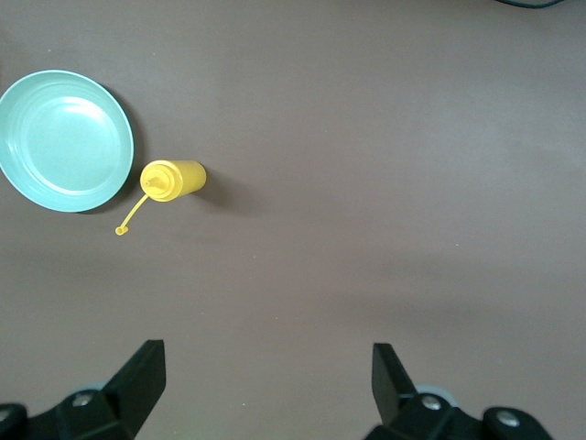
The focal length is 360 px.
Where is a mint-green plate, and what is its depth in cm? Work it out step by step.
Location: (66, 135)
Edge pixels: (66, 71), (66, 211)
Size in pixels = 211 − 71 = 140 px
Real size ≈ 19.7 cm
Distance from the camera = focal length × real size ÷ size in pixels = 360 × 19.7 ÷ 140 = 50.7 cm
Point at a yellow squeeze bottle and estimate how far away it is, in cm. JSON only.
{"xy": [166, 179], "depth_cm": 39.7}
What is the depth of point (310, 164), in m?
0.537
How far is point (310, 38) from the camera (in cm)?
50.6
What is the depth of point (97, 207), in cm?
54.5
